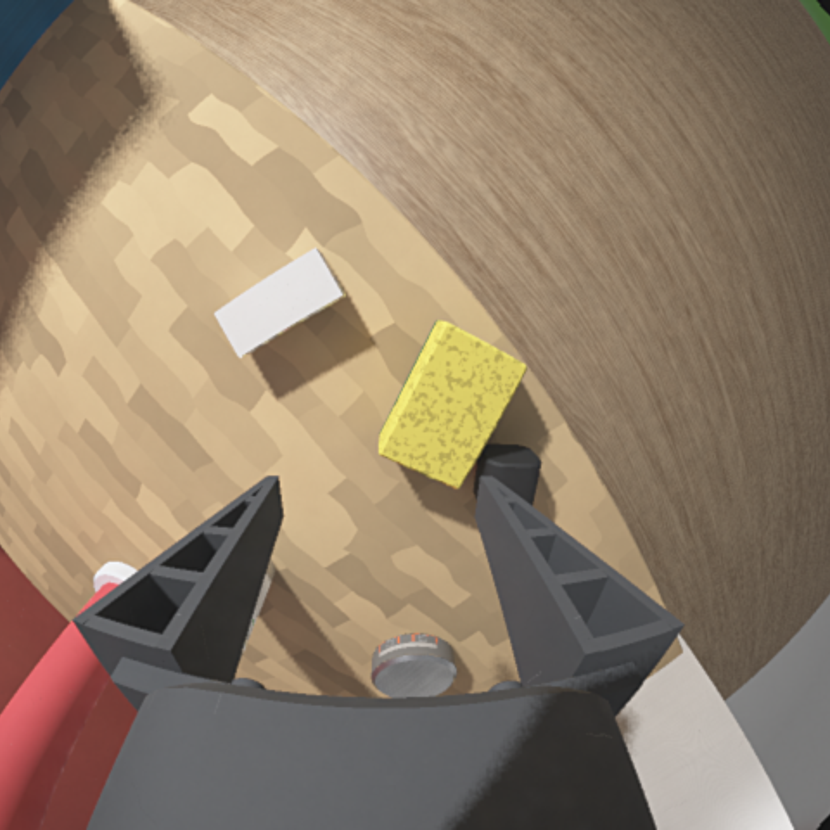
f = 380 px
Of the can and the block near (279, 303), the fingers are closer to the block.
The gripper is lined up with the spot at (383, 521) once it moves 4 mm right and 110 mm down.
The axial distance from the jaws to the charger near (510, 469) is 106 mm.
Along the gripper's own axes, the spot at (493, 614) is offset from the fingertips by 114 mm right, 222 mm down and 138 mm forward.
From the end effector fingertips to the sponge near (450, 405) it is 119 mm.
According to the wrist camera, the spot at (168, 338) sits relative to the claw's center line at 36 mm up.
